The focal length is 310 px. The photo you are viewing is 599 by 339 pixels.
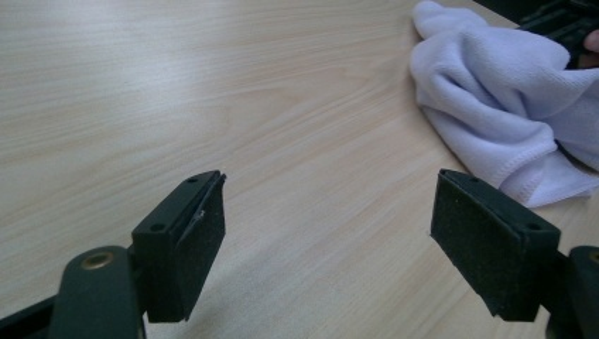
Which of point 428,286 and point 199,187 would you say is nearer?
point 199,187

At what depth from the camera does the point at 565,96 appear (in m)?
0.220

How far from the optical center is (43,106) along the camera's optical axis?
17.2cm

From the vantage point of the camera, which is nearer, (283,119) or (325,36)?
(283,119)

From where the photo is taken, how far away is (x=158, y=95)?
0.201 m

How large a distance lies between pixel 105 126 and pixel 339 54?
0.214m

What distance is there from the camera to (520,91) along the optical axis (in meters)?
0.229

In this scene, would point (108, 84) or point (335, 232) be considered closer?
point (335, 232)

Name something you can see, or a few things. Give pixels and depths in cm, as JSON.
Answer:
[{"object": "towel", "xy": [495, 99], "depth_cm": 24.1}]

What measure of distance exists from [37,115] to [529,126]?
315 millimetres

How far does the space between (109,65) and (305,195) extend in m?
0.161

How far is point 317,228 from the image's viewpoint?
167 mm

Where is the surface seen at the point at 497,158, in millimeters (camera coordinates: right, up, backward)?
(144, 8, -221)

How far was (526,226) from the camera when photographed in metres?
0.064

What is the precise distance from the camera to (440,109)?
251 millimetres

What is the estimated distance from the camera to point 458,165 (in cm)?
23.6

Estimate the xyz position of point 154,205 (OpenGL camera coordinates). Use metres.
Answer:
(-0.072, -0.018, -0.152)

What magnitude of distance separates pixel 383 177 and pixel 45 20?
0.267 metres
